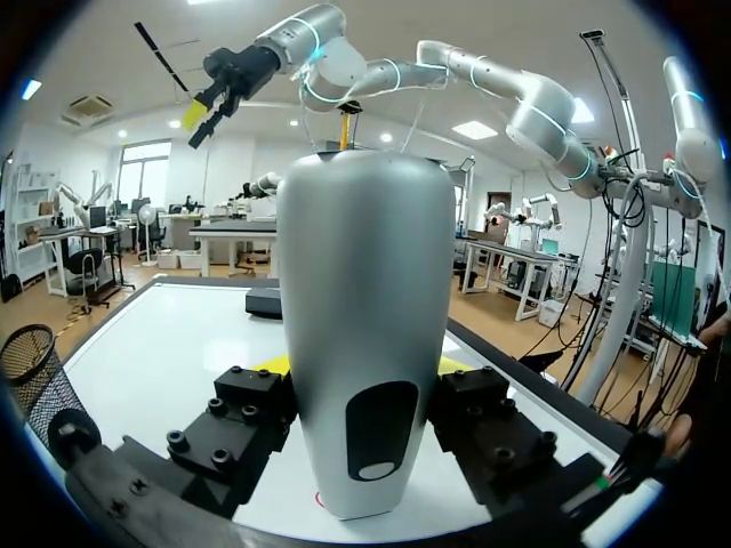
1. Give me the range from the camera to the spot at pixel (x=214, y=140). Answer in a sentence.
The estimated depth of the spot at pixel (x=214, y=140) from the camera is 152.1in.
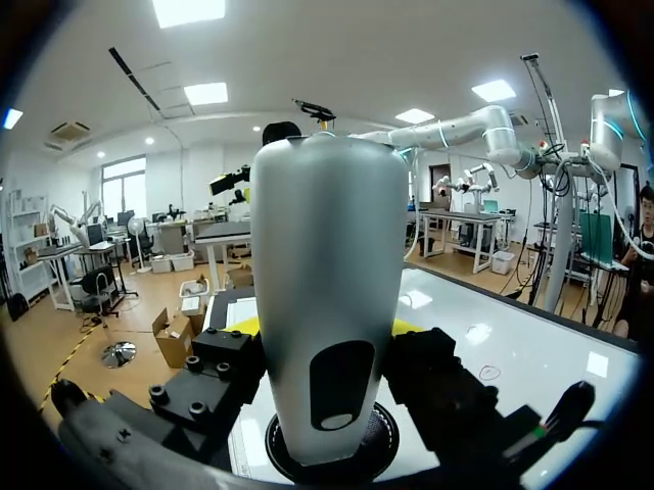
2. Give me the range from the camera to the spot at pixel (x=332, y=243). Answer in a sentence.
The estimated depth of the spot at pixel (x=332, y=243) from the camera is 2.4in.
